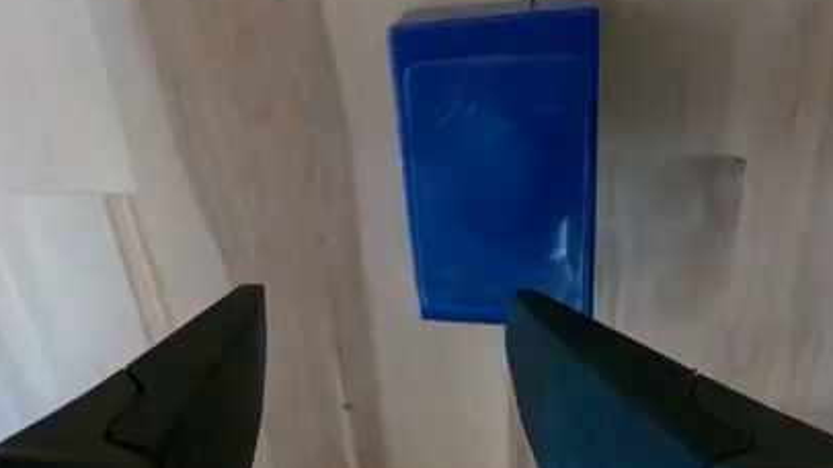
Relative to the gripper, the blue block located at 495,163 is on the right.
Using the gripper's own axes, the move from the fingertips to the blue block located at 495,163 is 1.9 cm right, 2.4 cm up and 1.5 cm forward.
